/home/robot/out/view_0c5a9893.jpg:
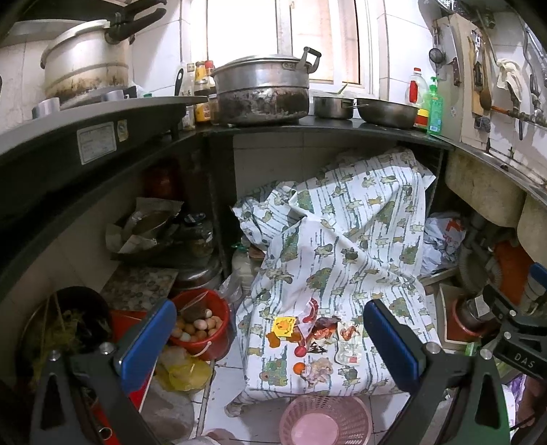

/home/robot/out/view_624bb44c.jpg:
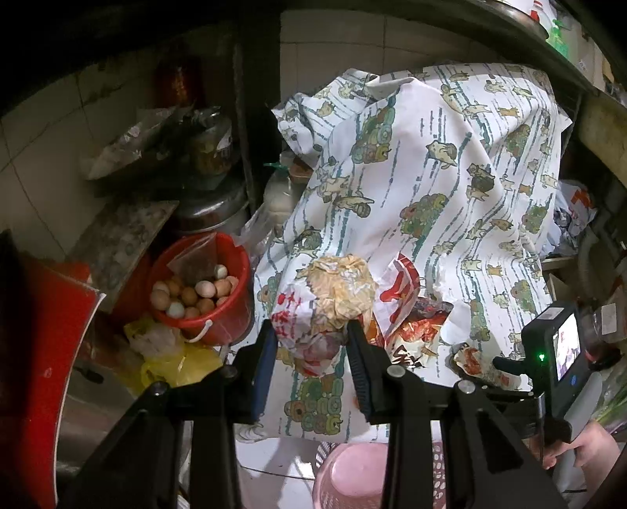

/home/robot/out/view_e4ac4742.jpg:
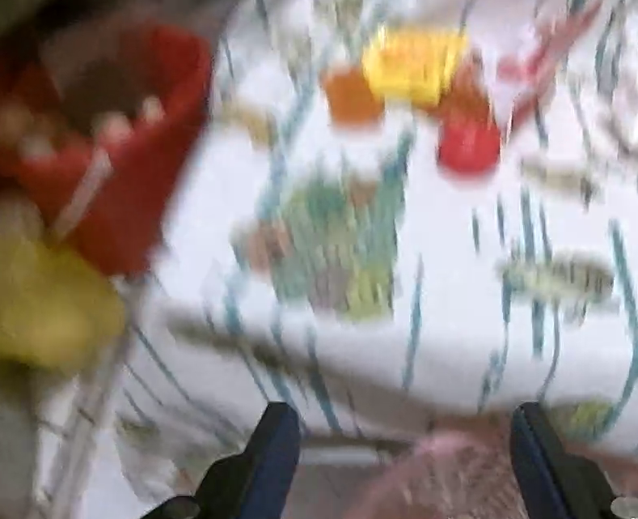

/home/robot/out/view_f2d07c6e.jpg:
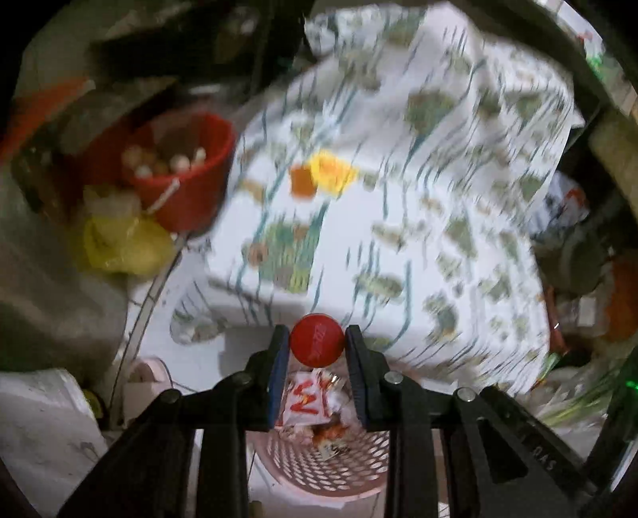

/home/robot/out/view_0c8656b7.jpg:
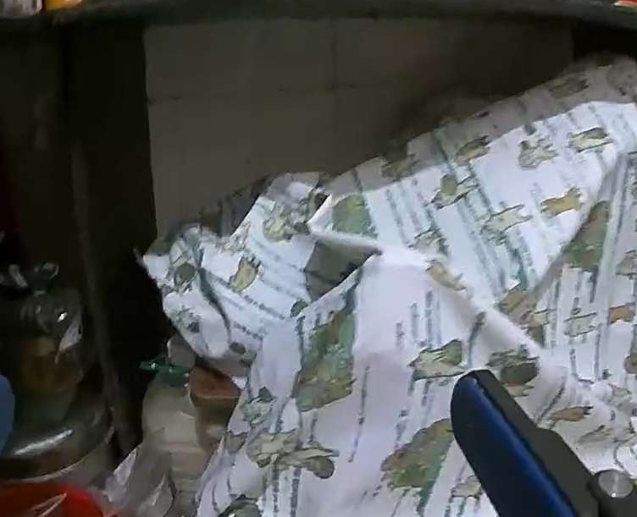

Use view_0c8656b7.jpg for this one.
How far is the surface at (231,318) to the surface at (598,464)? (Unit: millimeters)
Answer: 441
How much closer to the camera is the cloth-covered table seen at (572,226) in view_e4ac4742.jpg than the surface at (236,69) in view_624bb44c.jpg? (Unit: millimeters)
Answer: 133
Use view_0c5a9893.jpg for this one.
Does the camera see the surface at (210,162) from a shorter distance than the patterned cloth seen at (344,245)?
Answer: no
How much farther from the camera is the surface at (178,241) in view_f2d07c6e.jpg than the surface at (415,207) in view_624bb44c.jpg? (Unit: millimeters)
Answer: 236
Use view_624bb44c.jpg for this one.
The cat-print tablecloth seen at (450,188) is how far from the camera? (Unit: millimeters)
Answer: 249
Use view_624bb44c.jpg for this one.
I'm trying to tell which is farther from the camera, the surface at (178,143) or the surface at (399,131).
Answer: surface at (178,143)
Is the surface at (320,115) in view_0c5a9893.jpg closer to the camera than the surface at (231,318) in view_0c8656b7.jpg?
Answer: no
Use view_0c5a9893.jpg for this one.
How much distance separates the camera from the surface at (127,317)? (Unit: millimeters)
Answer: 397
